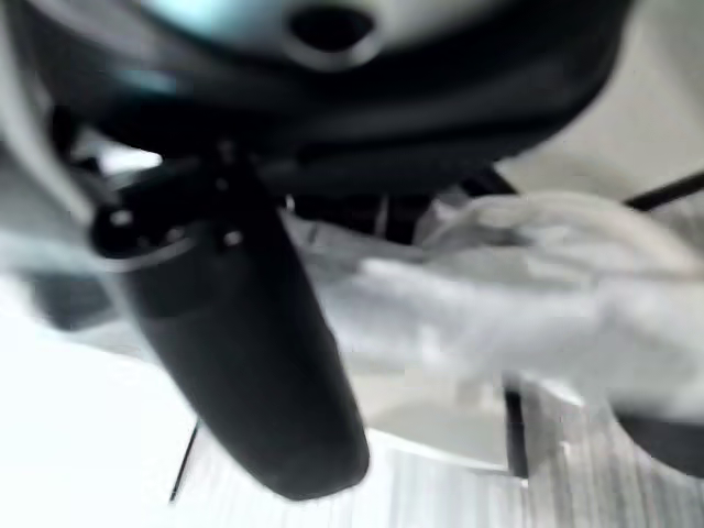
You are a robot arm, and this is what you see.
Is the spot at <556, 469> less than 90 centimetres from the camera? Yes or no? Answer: Yes.
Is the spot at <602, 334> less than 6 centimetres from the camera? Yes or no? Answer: No.
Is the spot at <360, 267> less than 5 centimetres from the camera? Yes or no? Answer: No.
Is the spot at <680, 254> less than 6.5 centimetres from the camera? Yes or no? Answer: No.
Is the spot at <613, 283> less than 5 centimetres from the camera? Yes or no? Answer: No.
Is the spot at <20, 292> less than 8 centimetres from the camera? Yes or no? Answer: No.
